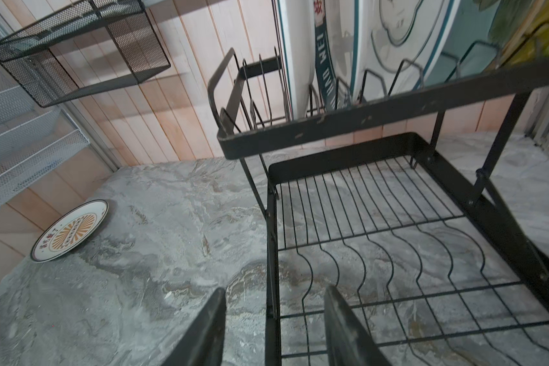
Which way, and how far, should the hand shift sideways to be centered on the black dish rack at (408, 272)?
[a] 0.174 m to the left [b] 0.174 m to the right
b
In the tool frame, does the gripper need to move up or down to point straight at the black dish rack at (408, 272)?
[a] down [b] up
a
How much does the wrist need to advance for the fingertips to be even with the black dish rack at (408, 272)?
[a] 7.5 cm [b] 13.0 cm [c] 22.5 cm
b
